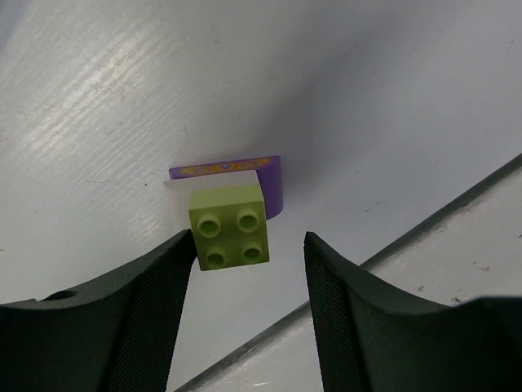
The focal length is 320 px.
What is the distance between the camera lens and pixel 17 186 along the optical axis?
172 mm

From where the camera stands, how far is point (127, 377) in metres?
0.08

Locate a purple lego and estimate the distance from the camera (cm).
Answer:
(273, 190), 17.5 cm

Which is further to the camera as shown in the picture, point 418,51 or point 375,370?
point 418,51

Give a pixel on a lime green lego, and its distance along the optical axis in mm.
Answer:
(228, 226), 135 mm

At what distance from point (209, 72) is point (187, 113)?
2.3 centimetres

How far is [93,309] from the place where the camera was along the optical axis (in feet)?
0.20

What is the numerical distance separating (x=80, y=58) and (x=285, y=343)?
0.22m

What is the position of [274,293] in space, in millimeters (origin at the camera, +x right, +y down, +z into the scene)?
(10, 65, 219)

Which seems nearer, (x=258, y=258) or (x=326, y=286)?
(x=326, y=286)

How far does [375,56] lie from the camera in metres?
0.16

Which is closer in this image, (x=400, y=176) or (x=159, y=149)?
(x=159, y=149)

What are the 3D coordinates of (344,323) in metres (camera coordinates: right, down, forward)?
(0.022, 0.033, 0.082)

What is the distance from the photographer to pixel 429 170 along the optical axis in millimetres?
192

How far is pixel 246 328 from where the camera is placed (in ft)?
0.75

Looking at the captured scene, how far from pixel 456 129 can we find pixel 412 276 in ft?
0.33

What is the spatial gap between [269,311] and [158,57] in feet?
0.57

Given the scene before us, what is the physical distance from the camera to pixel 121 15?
14.4 centimetres

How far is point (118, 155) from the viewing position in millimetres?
171
